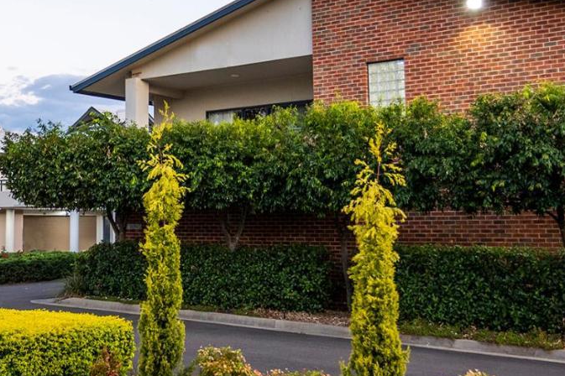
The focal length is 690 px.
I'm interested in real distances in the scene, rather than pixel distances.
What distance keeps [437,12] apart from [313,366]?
28.2 feet

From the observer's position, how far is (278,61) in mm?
17162

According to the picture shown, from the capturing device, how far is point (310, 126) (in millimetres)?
13152

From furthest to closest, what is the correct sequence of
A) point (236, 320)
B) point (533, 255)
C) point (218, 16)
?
point (218, 16)
point (236, 320)
point (533, 255)

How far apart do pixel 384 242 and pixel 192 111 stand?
1464 cm

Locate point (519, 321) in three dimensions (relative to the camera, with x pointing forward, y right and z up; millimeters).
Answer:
(11705, 3863, -2180)

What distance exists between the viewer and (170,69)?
18.4 metres

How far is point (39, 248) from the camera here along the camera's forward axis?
38.2 m

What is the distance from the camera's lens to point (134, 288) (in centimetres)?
1608

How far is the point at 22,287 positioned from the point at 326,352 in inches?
569

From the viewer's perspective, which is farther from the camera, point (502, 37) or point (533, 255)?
point (502, 37)

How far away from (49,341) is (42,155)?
28.9ft

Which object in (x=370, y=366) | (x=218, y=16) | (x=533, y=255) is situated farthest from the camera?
(x=218, y=16)

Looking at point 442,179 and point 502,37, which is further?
point 502,37

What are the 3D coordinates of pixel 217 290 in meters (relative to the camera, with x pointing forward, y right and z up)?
(14.89, -1.42, -2.23)

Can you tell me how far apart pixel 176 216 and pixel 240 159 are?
633 cm

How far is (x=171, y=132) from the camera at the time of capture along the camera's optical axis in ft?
47.1

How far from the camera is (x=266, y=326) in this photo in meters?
13.5

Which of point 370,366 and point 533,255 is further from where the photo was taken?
point 533,255

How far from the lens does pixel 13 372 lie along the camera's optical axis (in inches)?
281

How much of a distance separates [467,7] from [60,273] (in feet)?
56.5

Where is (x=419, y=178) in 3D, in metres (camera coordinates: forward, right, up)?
(12.16, 2.35, 0.17)

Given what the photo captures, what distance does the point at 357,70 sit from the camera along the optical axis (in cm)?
1577
